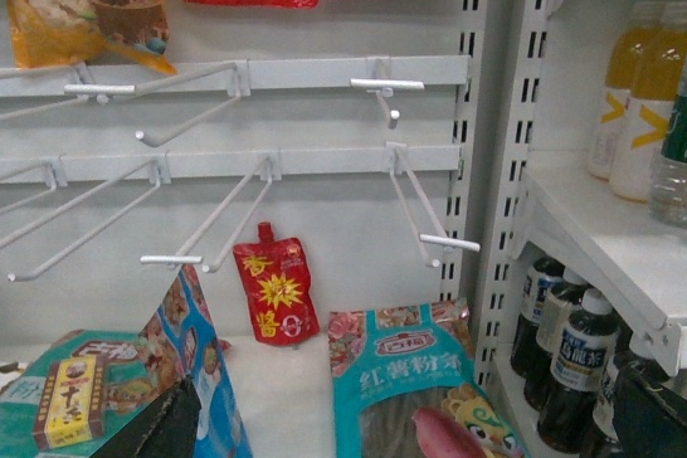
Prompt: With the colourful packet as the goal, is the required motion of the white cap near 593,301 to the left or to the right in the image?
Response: Left

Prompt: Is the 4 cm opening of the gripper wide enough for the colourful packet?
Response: No

